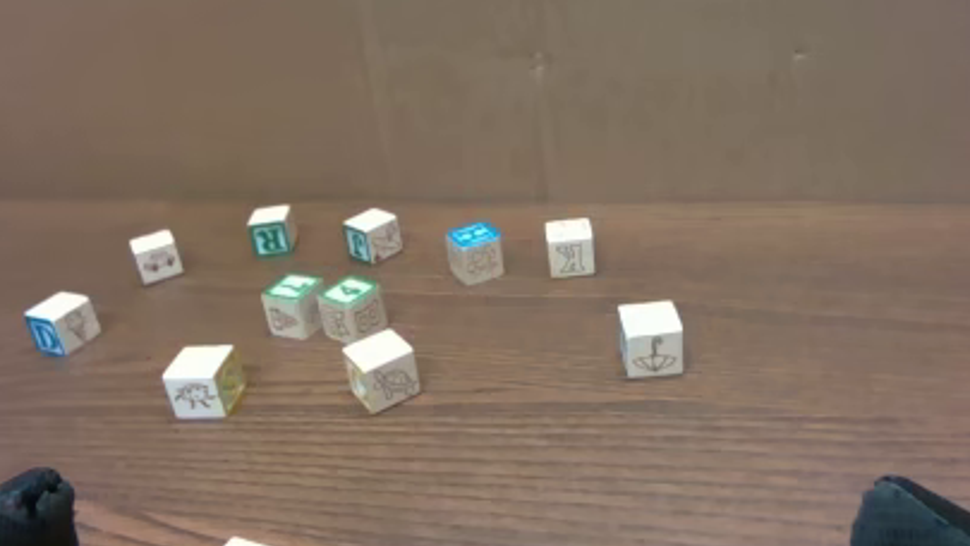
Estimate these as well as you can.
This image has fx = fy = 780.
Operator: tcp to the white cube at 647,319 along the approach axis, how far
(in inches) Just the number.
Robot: 11.5
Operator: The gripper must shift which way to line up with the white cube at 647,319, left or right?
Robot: right
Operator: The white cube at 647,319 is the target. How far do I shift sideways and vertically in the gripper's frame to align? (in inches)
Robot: 3.4 to the right / 5.9 down
